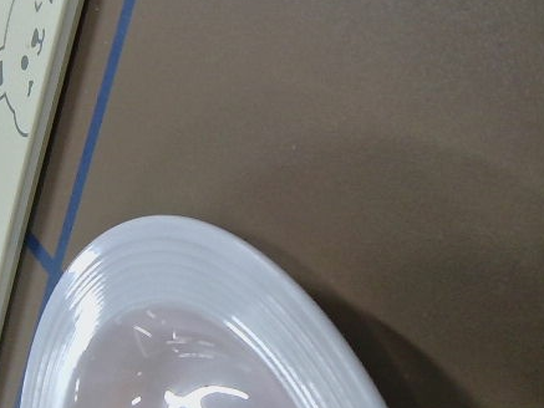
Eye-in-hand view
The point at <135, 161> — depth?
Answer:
approx. 27.0 centimetres
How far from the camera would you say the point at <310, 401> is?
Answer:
approx. 15.2 centimetres
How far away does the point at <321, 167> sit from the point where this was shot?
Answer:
approx. 19.2 centimetres
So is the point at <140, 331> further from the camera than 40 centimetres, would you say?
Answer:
no
